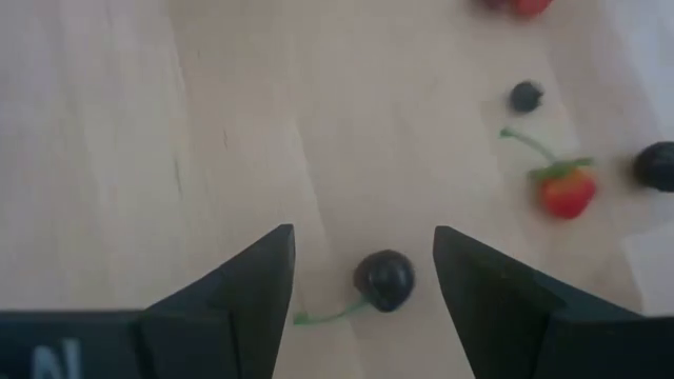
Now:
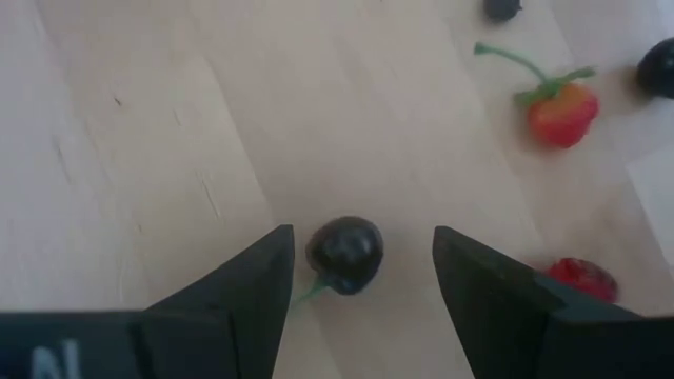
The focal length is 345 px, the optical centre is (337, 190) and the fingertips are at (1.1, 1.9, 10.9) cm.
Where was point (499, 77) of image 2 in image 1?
[517, 157]
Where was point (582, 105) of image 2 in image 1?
[584, 187]
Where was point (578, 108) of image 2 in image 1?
[580, 189]
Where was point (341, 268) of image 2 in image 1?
[380, 291]
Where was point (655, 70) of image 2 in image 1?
[646, 166]
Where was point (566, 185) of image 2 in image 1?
[567, 250]
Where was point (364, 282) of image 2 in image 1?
[399, 303]
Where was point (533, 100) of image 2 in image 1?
[544, 178]
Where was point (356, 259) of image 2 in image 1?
[393, 283]
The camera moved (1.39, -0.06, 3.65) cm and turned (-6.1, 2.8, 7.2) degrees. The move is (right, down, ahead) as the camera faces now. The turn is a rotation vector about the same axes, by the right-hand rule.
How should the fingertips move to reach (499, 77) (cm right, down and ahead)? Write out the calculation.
In image 1: (517, 157)
Lens distortion: small
With the camera's turn undone = (517, 157) rotated by (6.1, -2.8, -7.2) degrees = (492, 99)
Disparity in y = 99 - 77 = 22 px
Pixels from centre = 99 - 190 = -91 px
Depth = (focal length * move down - pixels from centre * move ahead) / disparity = (345 * (-0.06) - (-91) * 3.65) / 22 = (-20.7 - (-332.15)) / 22 = 311.45 / 22 = 14.2 cm
Right of the camera = (x - centre x) * depth / focal length = (499 - 337) * 14.2 / 345 = 6.7 cm
Down from the camera = (y - centre y) * depth / focal length = (77 - 190) * 14.2 / 345 = -4.7 cm
Offset = (right, down, depth) - fingertips = (6.7, -4.7, 14.2) - (1.1, 1.9, 10.9) = (5.6, -6.6, 3.3) cm
Between the fingers? no
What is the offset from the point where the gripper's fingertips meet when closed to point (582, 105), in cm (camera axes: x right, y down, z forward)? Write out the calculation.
In image 1: (584, 187)
Lens distortion: small
With the camera's turn undone = (584, 187) rotated by (6.1, -2.8, -7.2) degrees = (557, 122)
Disparity in x = 557 - 582 = -25 px
Pixels from centre = 557 - 337 = 220 px
Depth = (focal length * move right - pixels from centre * move ahead) / disparity = (345 * 1.39 - 220 * 3.65) / (-25) = (479.55 - 803) / (-25) = -323.45 / (-25) = 12.9 cm
Right of the camera = (x - centre x) * depth / focal length = (582 - 337) * 12.9 / 345 = 9.2 cm
Down from the camera = (y - centre y) * depth / focal length = (105 - 190) * 12.9 / 345 = -3.2 cm
Offset = (right, down, depth) - fingertips = (9.2, -3.2, 12.9) - (1.1, 1.9, 10.9) = (8.1, -5.1, 2.0) cm
Between the fingers? no
